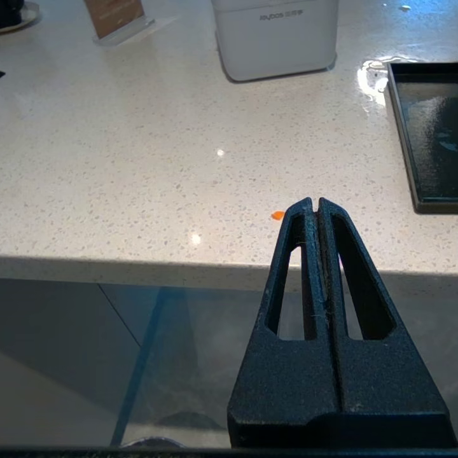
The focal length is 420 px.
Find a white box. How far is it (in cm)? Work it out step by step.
Position in the image: (275, 32)
Edge pixels: (217, 40), (335, 40)
Apparent size = 335 - 217 = 118 px
Physical size ~ 14.2 cm
Depth = focal length * physical size / apparent size = 420 * 14.2 / 118 = 50.5 cm
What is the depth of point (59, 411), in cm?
71.0
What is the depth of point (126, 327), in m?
0.93
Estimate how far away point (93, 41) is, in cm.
62.0
